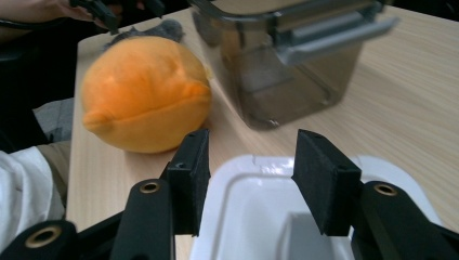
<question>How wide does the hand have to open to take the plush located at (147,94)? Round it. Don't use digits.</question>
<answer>eleven centimetres</answer>
